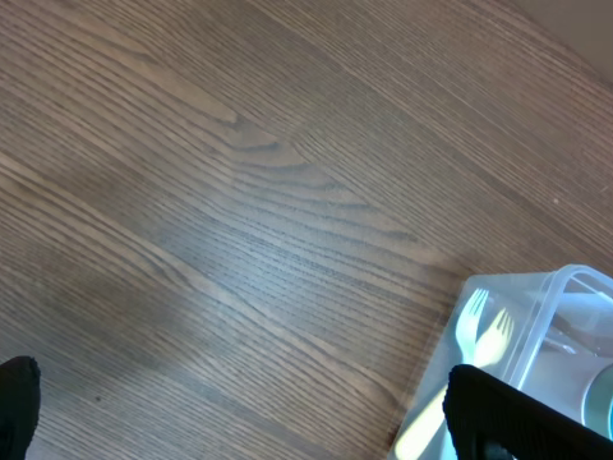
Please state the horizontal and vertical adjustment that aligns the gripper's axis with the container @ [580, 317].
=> Right by 11.1 in; down by 5.7 in
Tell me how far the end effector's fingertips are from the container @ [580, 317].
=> Approximately 14.9 in
